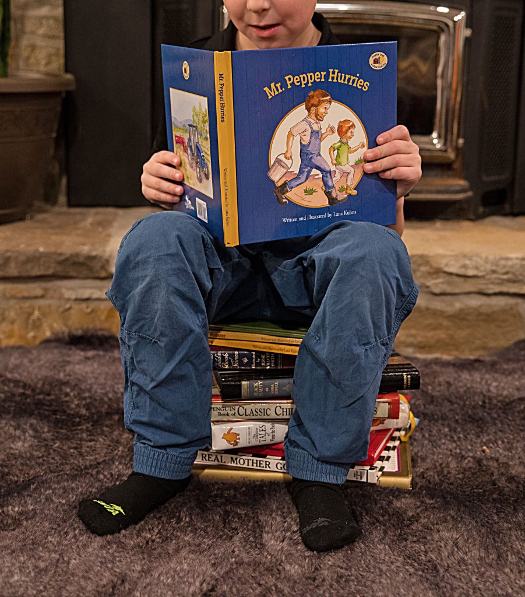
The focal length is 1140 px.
<question>Depth to the green book at pixel (x=260, y=328), please. Round it.</question>
<answer>Somewhere near 6 ft.</answer>
<question>What is the real-world size of the red book at pixel (x=379, y=411) at its longest? Round it.</question>
<answer>I'd say 1 ft.</answer>
